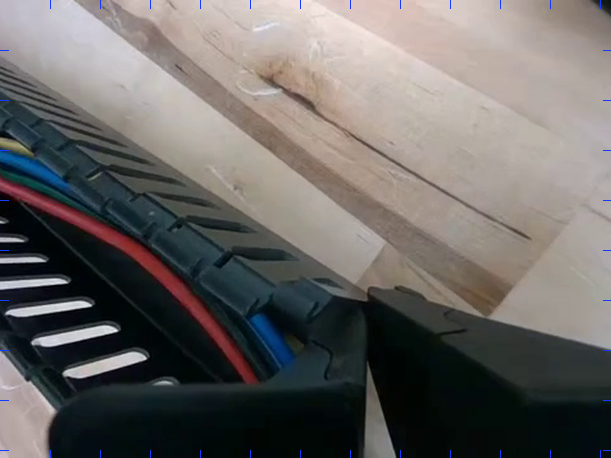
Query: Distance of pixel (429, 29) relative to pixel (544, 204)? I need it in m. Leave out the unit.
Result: 0.040
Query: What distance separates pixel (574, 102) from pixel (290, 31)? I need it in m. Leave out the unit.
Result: 0.058
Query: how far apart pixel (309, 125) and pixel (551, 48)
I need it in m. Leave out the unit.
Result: 0.047
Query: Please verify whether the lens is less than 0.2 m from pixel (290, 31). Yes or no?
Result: Yes.
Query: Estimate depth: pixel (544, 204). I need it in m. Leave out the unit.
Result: 0.071
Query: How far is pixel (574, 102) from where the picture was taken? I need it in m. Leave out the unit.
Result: 0.070
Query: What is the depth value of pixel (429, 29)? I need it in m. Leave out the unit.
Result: 0.079
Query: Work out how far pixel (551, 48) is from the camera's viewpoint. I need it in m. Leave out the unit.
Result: 0.071
